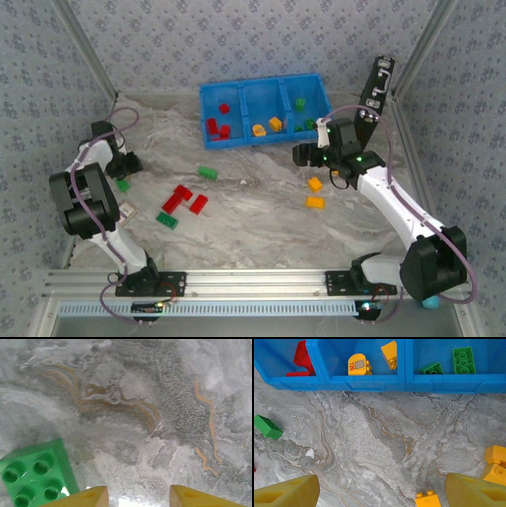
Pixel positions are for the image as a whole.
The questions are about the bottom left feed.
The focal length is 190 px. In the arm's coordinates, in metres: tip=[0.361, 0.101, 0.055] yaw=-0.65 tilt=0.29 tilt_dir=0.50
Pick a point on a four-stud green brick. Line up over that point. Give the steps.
Four-stud green brick: at (33, 475)
Spot straight below the gripper: (131, 465)
Error right in the picture ≈ -0.055 m
Error up in the picture ≈ 0.006 m (measured parallel to the ground, though from here the point appears below the landing spot)
Picture right, in the arm's axes = (cos(yaw), sin(yaw)) = (cos(-0.65), sin(-0.65)) = (0.796, -0.605)
Picture up, in the arm's axes = (-sin(yaw), cos(yaw)) = (0.605, 0.796)
Move = error right × picture right + error up × picture up = -0.055 × (0.796, -0.605) + 0.006 × (0.605, 0.796) = (-0.040, 0.038) m
Target = tip + move = (0.361, 0.101) + (-0.040, 0.038) = (0.321, 0.139) m
Length of the move = √((-0.040)² + 0.038²) = 0.055 m
Lined up before the move (within 0.02 m)? 0.055 ≥ 0.02, so no
